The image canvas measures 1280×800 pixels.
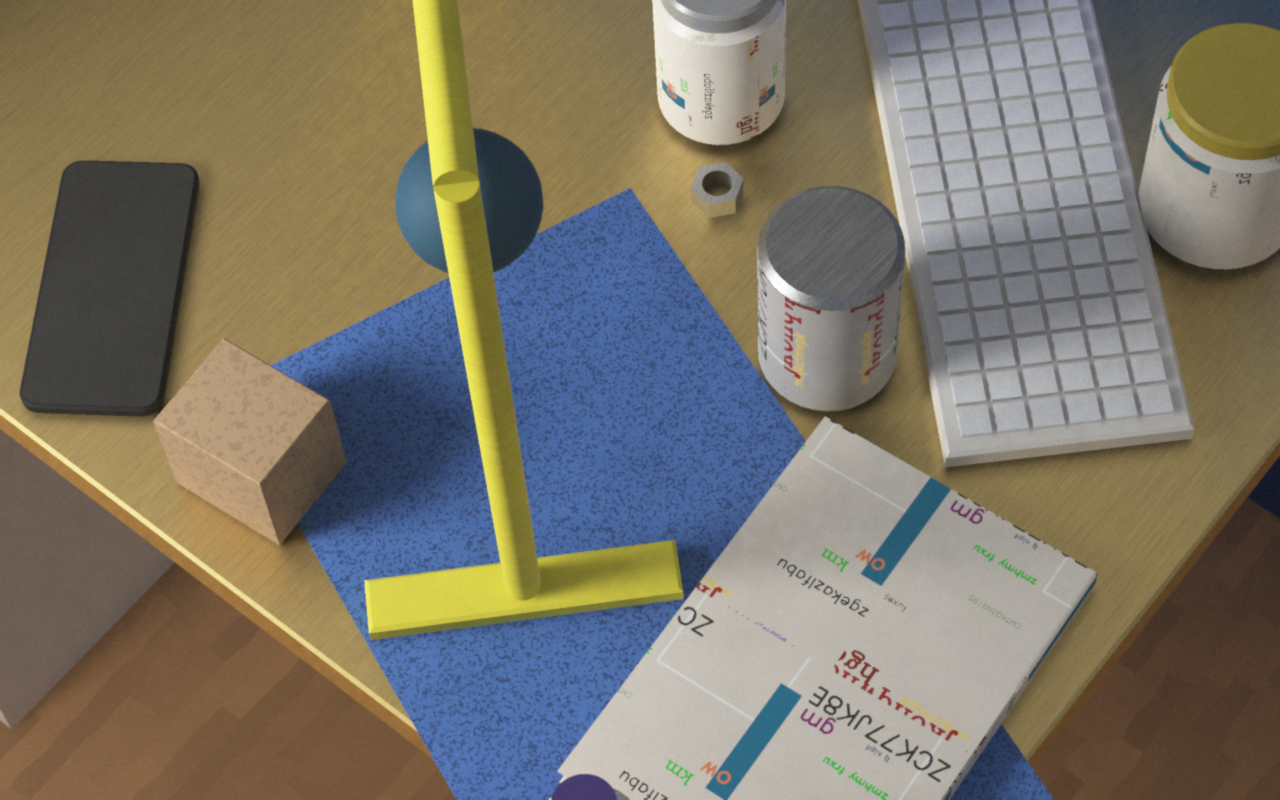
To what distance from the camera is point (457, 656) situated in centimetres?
143.9

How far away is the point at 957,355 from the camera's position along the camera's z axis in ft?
4.912

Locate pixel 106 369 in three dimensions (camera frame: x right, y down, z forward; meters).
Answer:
(-0.286, -0.016, 1.523)

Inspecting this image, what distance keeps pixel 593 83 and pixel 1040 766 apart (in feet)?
2.594

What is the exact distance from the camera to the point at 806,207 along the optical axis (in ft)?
4.711

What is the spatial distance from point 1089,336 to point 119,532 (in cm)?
94.0

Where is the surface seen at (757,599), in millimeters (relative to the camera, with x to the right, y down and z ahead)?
(59, 100, 1432)

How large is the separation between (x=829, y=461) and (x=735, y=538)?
0.216 ft

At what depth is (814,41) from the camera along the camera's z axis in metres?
1.624

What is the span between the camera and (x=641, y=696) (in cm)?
140.8

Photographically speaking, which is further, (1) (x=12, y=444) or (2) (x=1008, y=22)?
(1) (x=12, y=444)

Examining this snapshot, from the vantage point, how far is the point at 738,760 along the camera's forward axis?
4.558 ft

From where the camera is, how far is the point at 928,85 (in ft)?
5.208

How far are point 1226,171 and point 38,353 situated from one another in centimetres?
63.4

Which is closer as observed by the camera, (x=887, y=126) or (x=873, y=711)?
(x=873, y=711)

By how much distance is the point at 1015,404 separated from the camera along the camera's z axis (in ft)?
4.860

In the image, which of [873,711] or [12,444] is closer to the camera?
[873,711]
